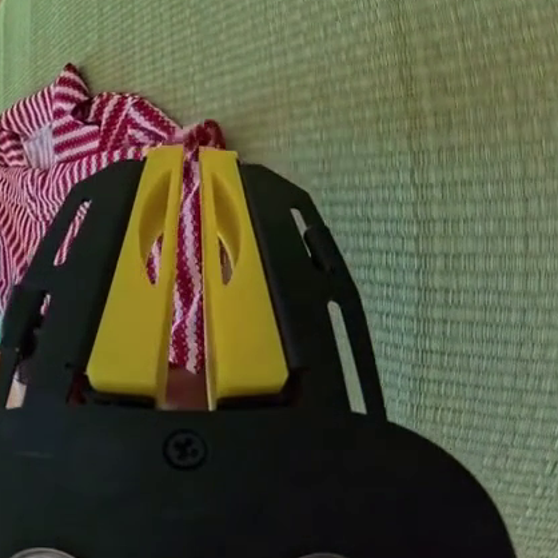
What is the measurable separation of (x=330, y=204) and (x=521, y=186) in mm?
76

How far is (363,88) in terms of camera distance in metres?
0.134

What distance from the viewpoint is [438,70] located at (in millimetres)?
116

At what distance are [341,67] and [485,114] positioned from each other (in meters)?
0.061

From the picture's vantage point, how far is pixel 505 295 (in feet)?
0.422

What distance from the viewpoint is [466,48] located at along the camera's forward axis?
0.109m

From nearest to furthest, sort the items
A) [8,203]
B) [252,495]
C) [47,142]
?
[252,495]
[47,142]
[8,203]

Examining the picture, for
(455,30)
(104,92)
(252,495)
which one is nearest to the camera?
(252,495)

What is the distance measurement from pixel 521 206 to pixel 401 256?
0.160ft

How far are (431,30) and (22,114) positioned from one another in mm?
397

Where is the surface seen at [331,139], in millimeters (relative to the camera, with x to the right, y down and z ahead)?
(23, -56, 149)

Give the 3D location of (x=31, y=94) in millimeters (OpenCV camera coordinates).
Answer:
(-280, -198, 321)

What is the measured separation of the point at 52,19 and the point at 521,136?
0.405 m

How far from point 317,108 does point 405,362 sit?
0.112 m

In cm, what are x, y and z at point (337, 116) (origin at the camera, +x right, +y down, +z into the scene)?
(2.6, -6.4, 14.4)

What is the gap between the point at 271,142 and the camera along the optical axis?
0.545ft

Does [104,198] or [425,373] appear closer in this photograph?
[104,198]

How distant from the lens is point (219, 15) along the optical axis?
0.162m

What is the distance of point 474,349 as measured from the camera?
5.50 inches

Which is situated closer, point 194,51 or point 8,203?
point 194,51

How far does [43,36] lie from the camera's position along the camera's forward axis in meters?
0.280

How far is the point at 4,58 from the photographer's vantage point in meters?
0.363

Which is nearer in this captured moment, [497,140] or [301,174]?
[497,140]
